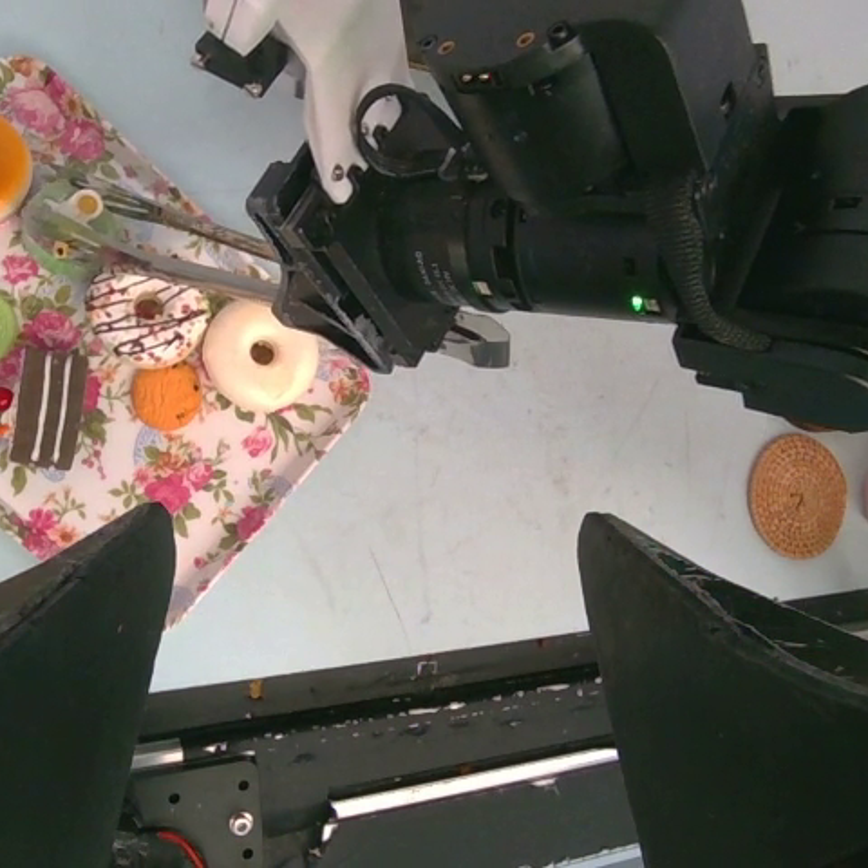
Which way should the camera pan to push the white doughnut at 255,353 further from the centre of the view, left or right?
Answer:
right
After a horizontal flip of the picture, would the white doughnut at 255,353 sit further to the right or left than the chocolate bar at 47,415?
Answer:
left
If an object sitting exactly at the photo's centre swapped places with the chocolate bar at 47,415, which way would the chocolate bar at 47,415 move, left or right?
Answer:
right
